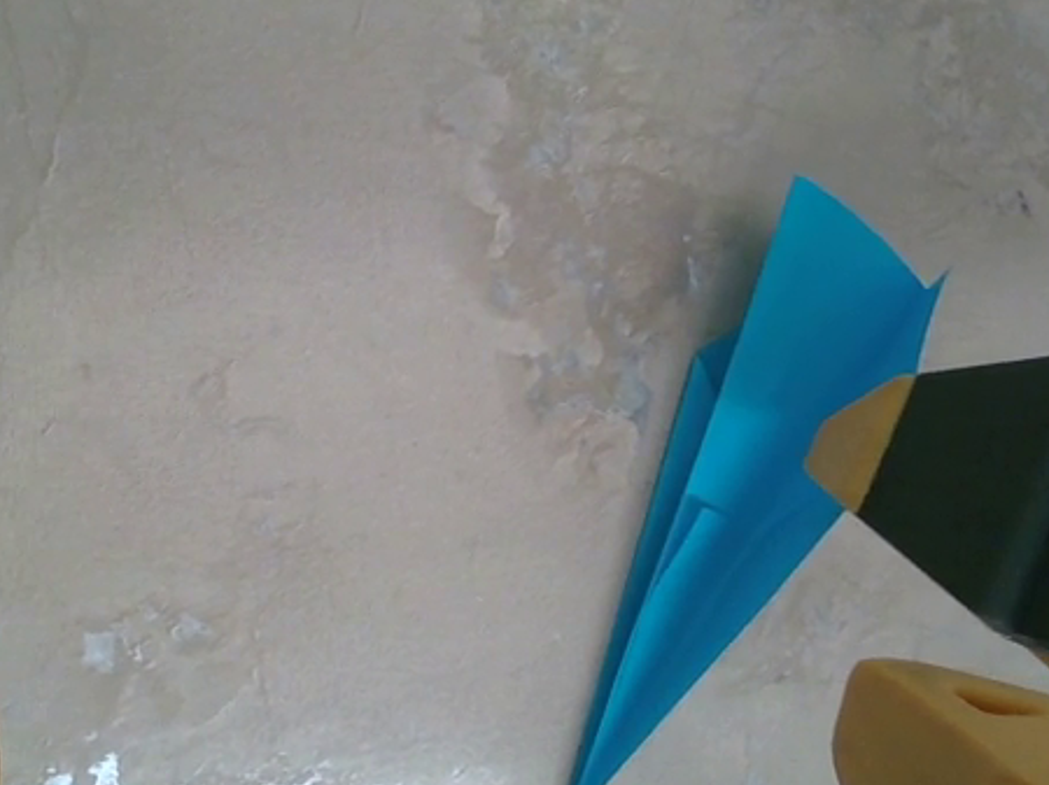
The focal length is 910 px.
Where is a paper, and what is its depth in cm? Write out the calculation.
Location: (840, 310)
Edge pixels: (658, 482), (800, 558)
Size in the image = √((800 − 658)² + (558 − 482)²) = 161 px
Physical size ≈ 4.9 cm
Distance = focal length × physical size ÷ size in the image = 910 × 4.9 ÷ 161 = 27.7 cm
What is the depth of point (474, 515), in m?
0.242
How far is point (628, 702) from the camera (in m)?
0.260
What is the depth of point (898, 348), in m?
0.288
